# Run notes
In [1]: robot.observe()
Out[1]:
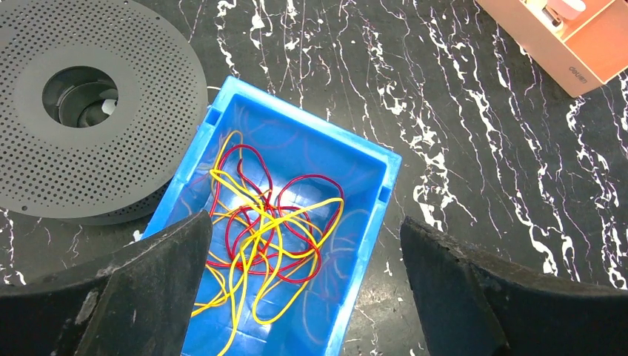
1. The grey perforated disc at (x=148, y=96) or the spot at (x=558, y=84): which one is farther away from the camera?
The spot at (x=558, y=84).
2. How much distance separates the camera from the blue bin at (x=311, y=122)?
249 millimetres.
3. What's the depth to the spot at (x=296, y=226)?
336 millimetres.
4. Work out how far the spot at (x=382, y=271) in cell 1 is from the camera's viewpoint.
353 millimetres.
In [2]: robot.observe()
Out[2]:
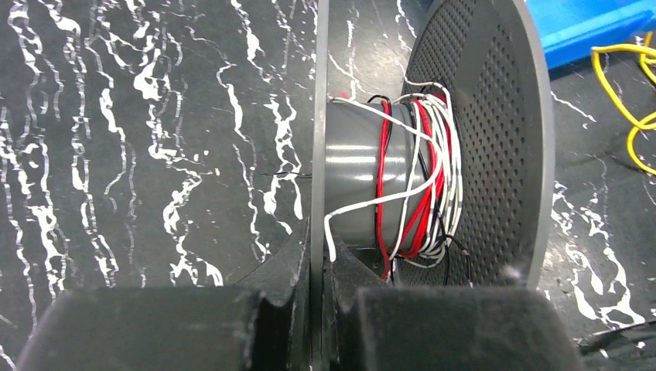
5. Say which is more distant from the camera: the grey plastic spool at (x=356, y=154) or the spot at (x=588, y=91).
The spot at (x=588, y=91).
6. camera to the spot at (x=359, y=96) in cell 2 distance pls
313 millimetres.
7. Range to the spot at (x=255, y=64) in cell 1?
370 millimetres.
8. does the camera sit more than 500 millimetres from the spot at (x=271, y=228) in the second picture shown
No.
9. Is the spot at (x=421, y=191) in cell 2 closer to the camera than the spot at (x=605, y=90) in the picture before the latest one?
Yes.
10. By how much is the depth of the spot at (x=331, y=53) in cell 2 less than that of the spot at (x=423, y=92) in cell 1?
94 millimetres.
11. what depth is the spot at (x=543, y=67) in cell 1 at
476 millimetres.
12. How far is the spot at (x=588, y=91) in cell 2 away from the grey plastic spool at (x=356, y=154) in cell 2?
247 millimetres.
